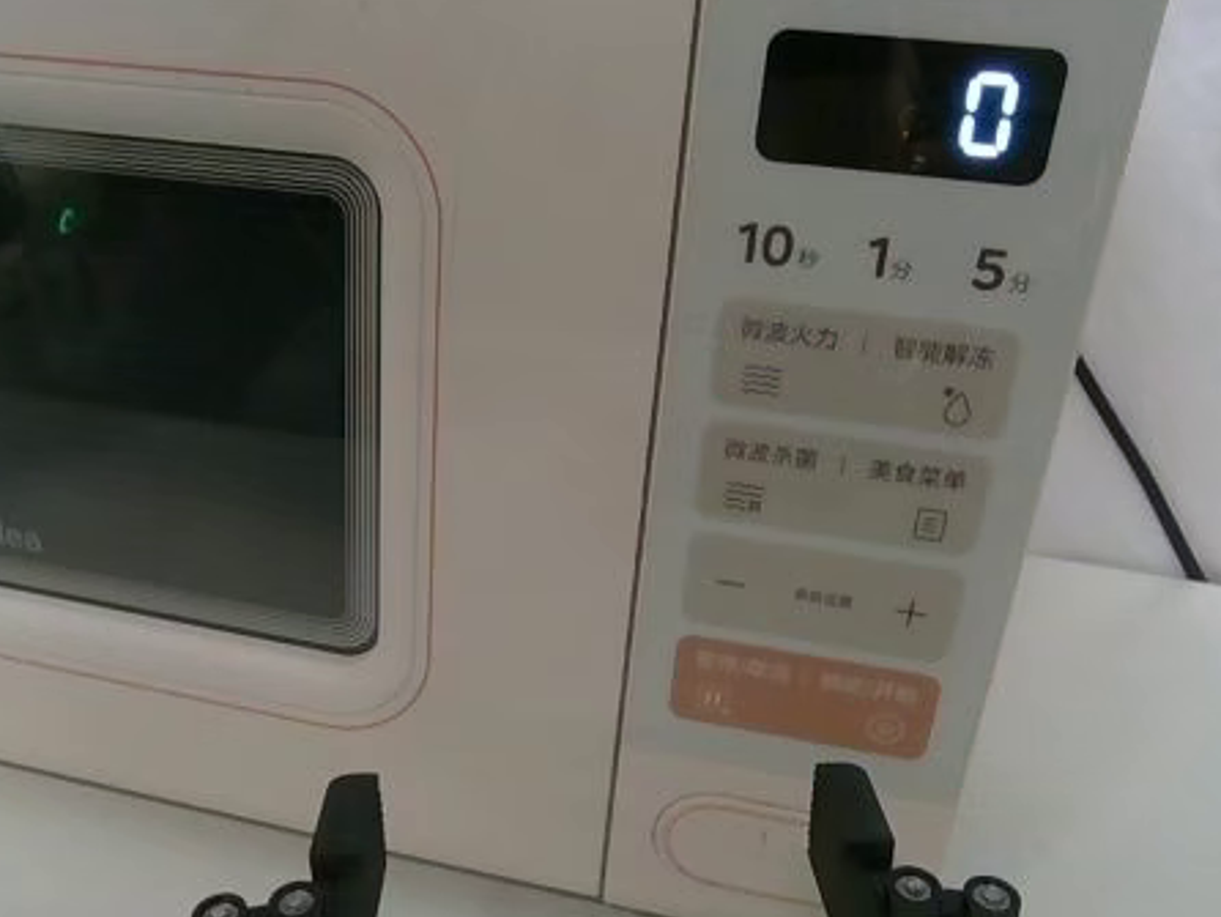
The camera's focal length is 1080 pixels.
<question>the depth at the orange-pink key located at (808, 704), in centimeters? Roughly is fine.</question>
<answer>25 cm</answer>
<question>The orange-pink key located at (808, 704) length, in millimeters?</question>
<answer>59 mm</answer>
